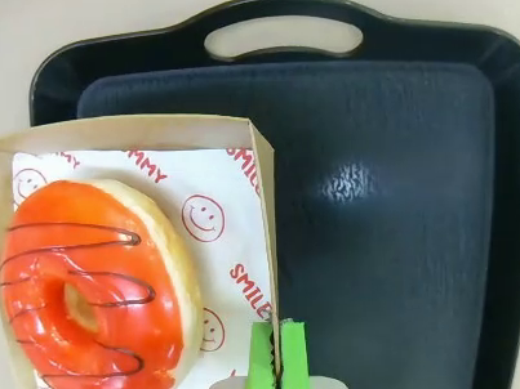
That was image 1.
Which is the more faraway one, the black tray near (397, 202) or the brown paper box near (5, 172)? the black tray
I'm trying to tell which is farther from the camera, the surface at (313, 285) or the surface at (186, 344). the surface at (313, 285)
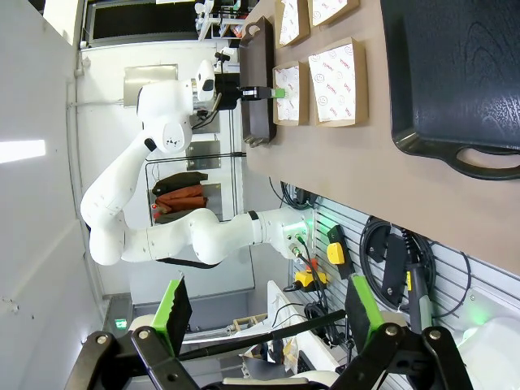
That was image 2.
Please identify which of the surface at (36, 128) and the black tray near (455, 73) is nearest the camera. the black tray near (455, 73)
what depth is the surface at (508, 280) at 325 millimeters
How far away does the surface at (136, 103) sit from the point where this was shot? 3711 millimeters
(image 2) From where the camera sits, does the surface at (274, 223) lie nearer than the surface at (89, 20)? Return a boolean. true
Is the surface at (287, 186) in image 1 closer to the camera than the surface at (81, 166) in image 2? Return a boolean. true
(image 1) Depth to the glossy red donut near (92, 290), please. 141 millimeters
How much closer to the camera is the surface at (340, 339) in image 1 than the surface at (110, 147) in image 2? 3469 millimeters
